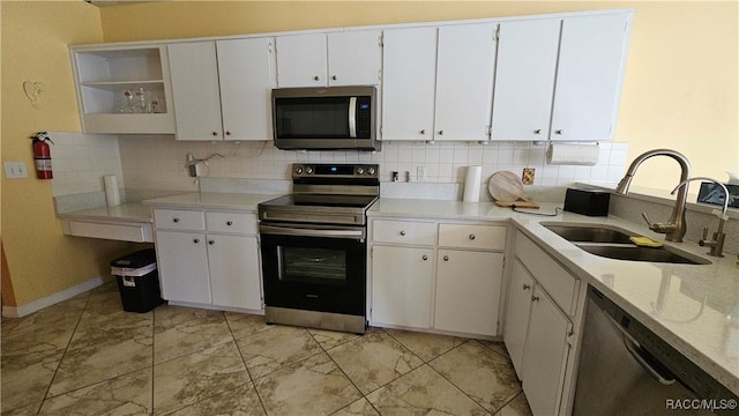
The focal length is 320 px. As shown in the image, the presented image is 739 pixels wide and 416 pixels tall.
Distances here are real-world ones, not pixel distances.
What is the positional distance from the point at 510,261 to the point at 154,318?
268 centimetres

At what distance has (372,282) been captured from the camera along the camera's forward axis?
224 centimetres

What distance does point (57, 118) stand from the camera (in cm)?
262

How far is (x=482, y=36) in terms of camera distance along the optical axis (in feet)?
6.76

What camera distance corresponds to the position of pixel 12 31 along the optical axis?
7.57 ft

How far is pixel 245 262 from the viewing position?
94.1 inches

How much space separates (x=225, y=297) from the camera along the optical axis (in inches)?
98.0

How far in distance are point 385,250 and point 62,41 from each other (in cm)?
314

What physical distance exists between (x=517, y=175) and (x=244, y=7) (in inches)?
102

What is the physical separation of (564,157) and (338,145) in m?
1.57

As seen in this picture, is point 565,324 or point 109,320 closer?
point 565,324

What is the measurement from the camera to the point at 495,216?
200 centimetres

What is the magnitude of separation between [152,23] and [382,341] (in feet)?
10.8

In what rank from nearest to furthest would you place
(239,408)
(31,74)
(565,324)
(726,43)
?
(565,324), (239,408), (726,43), (31,74)

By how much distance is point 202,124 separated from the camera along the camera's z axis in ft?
8.31

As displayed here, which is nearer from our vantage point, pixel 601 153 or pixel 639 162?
pixel 639 162

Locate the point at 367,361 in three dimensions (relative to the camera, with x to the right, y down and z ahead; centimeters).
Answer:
(-1, 95, 199)

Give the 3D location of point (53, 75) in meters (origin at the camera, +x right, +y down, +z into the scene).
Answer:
(-2.55, -1.07, 2.58)

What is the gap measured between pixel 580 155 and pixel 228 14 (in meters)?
2.95

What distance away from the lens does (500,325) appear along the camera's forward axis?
2111 mm

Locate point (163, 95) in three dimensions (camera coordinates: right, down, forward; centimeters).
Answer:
(-186, -102, 289)

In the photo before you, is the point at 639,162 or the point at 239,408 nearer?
the point at 639,162

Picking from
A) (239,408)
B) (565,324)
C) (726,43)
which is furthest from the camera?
(726,43)
